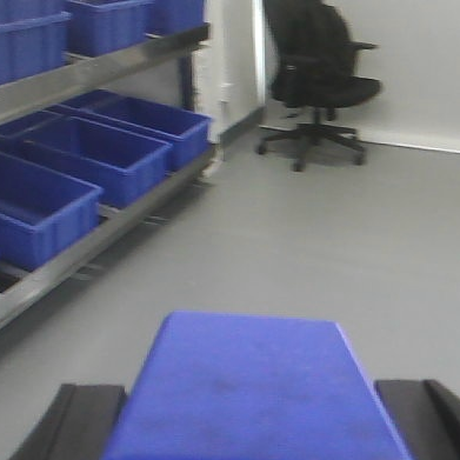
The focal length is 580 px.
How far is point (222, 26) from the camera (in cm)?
317.4
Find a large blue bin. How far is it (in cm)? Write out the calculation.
Position in the image: (255, 450)
Edges: (111, 438), (399, 438)
Size in the image = 399 - 111 = 288 px
Real size ≈ 4.1 cm
Depth = focal length × real size / size in the image = 580 × 4.1 / 288 = 8.3 cm
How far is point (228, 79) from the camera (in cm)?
340.9
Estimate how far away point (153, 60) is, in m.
2.246
